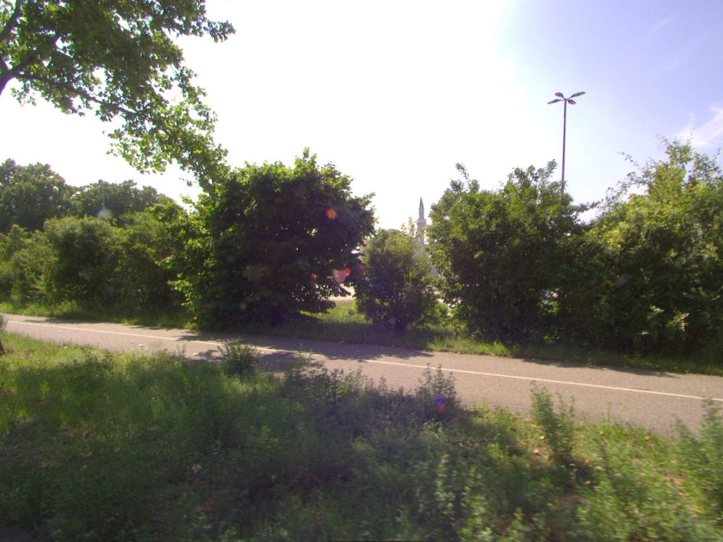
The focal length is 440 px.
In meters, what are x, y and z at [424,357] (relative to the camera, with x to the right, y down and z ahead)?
(1.24, 1.62, 8.60)

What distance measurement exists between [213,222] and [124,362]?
6.06 metres

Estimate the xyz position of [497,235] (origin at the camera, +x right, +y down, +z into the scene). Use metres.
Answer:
(2.93, -0.74, 9.46)

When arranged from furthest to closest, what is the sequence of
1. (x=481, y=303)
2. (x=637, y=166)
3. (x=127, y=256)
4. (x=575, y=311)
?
(x=127, y=256), (x=481, y=303), (x=575, y=311), (x=637, y=166)

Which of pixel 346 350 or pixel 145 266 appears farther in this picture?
pixel 145 266

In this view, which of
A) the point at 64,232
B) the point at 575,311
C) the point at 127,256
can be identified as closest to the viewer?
the point at 575,311

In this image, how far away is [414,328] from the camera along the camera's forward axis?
11.0 metres

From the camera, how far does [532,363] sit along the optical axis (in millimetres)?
8014

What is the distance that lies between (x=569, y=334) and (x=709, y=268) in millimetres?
2790

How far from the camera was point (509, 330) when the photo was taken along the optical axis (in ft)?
32.2

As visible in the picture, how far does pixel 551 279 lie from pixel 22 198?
298ft

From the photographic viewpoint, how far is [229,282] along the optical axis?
43.1ft

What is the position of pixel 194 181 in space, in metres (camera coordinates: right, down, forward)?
(-4.48, -2.29, 12.11)

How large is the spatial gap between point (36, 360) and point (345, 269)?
7729 mm

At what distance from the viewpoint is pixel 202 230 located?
14161 millimetres

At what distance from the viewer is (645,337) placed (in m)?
8.07

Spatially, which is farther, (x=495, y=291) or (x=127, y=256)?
(x=127, y=256)

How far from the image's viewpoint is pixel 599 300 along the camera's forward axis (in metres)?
8.91

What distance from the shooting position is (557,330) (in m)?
10.4

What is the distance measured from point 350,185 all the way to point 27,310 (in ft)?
53.8

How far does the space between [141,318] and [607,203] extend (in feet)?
49.0

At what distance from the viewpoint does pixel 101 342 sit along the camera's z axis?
10.8 meters

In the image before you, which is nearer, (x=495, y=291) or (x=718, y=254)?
(x=718, y=254)
